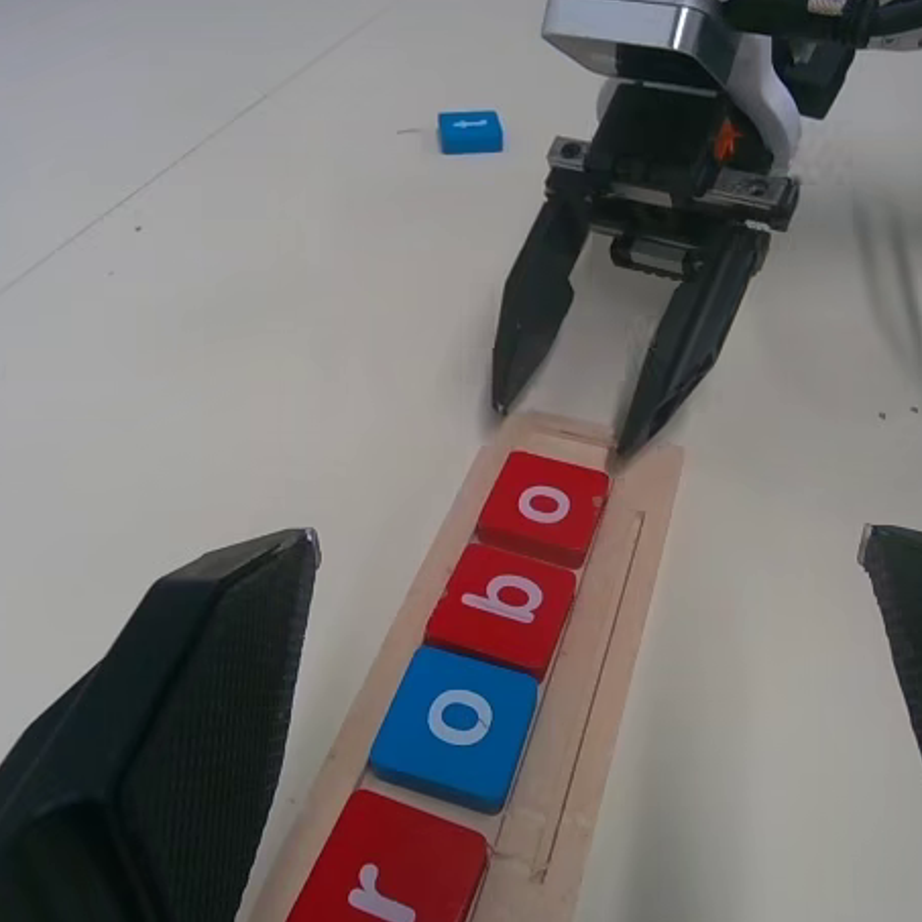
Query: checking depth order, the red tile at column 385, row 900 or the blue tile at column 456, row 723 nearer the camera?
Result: red tile
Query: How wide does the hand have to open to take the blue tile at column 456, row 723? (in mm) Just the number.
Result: 31
